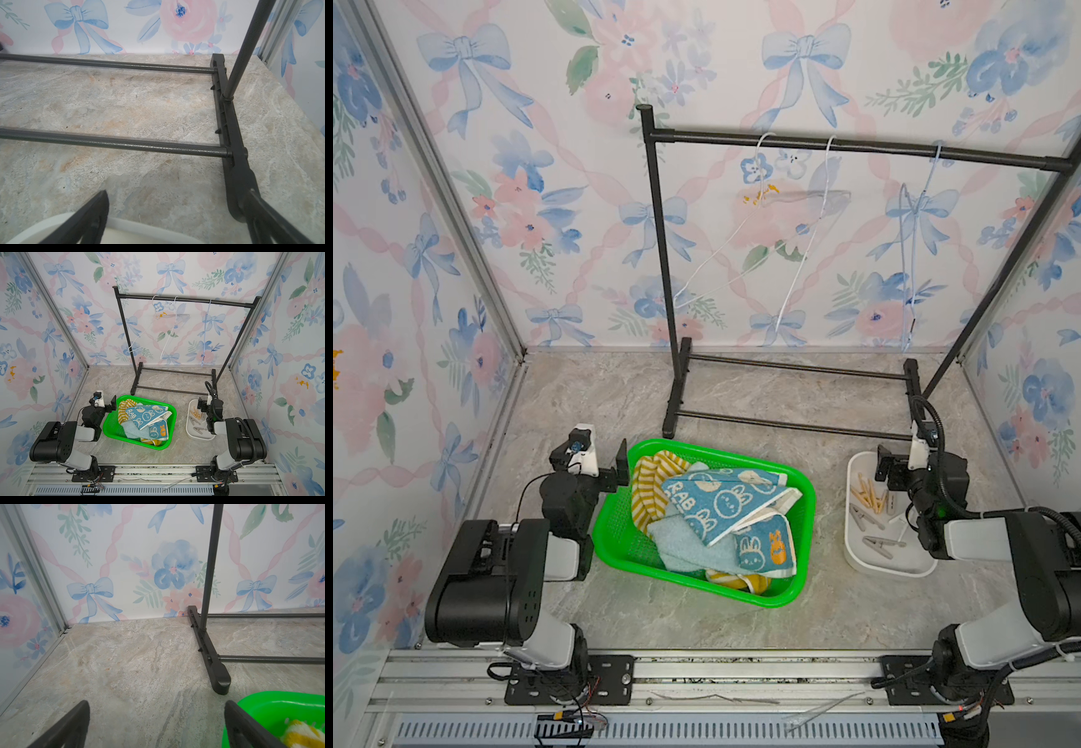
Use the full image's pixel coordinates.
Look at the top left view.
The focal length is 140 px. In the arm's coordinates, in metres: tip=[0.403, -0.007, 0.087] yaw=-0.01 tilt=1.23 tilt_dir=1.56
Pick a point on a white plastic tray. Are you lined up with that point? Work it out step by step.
White plastic tray: pixel (126, 225)
Going straight down, the gripper lands at: (178, 221)
Error right in the image ≈ -0.035 m
Error up in the image ≈ -0.012 m
Image right, in the arm's axes = (cos(yaw), sin(yaw)) = (cos(-0.01), sin(-0.01)) = (1.000, -0.010)
Image up, in the arm's axes = (-sin(yaw), cos(yaw)) = (0.010, 1.000)
Move = error right × image right + error up × image up = -0.035 × (1.000, -0.010) + (-0.012) × (0.010, 1.000) = (-0.035, -0.012) m
New position = tip + move = (0.403, -0.007) + (-0.035, -0.012) = (0.368, -0.019) m
Distance to move = √((-0.035)² + (-0.012)²) = 0.037 m
Lined up (within 0.02 m)? 0.037 ≥ 0.02, so no
